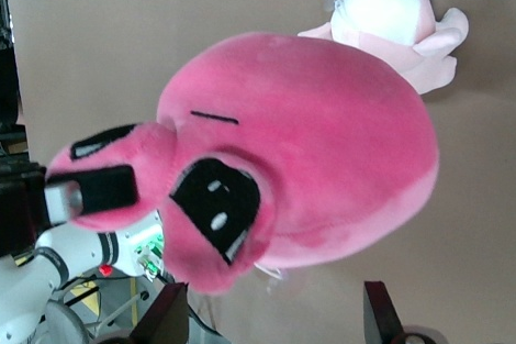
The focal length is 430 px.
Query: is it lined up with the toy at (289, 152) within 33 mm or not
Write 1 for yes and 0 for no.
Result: 0
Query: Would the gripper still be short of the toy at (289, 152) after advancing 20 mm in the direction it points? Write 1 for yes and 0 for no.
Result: 1
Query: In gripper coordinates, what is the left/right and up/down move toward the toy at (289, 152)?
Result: 5 mm right; 52 mm up
